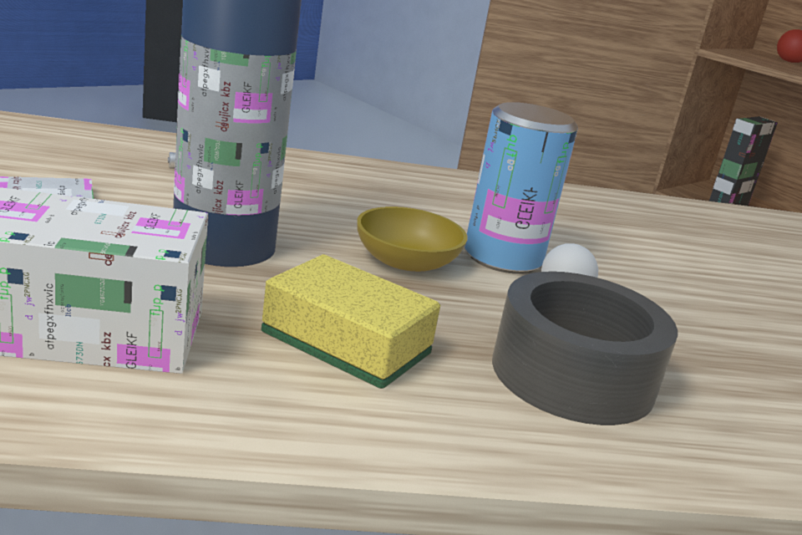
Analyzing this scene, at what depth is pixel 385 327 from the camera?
473mm

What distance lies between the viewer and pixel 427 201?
0.779 m

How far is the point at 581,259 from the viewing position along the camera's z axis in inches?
24.01

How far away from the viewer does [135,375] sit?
17.92 inches

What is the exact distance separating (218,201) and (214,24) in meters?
0.117

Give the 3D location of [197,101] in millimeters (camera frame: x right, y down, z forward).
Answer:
(-133, -108, 546)

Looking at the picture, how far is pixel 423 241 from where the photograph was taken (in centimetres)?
67.2

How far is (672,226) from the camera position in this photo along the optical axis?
0.826m

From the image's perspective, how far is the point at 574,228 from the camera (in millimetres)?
777

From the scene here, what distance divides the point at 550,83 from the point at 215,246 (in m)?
1.193

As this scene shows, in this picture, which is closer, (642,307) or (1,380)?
(1,380)

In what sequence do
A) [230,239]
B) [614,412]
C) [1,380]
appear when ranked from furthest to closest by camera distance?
[230,239] → [614,412] → [1,380]

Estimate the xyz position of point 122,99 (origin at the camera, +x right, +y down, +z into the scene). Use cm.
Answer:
(-128.5, -77.7, 385.7)

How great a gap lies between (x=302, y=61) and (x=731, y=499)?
14.798ft

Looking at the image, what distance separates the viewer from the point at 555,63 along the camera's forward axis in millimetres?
1628

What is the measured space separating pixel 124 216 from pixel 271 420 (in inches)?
5.67

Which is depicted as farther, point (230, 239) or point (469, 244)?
point (469, 244)
